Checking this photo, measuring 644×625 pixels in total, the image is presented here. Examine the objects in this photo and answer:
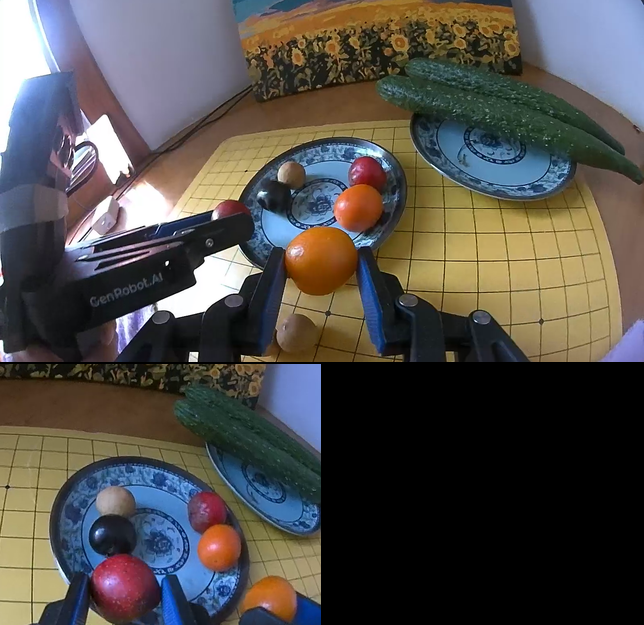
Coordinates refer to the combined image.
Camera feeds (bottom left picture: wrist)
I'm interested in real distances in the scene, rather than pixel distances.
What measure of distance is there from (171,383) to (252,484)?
20.6 centimetres

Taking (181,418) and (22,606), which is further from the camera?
(181,418)

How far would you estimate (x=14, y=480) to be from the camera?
18.3 centimetres

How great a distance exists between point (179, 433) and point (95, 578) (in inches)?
9.70

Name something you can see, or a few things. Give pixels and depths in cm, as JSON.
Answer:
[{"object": "red apple", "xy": [124, 587], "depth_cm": 10.5}]

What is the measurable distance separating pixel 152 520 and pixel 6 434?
0.155 m

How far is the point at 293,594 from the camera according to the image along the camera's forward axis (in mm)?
125

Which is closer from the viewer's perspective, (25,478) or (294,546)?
(25,478)

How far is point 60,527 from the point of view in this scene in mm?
158

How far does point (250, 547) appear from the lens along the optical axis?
0.228 meters

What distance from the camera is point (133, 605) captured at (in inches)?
4.14

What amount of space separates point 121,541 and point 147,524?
1.72 inches

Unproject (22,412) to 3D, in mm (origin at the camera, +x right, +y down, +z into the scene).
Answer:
(-145, -90, 248)

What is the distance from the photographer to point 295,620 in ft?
0.436

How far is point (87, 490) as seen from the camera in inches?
7.54

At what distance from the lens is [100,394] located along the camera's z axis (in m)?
0.327

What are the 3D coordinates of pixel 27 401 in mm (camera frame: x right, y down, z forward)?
(-148, -110, 266)

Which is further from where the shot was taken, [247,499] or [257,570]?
[247,499]
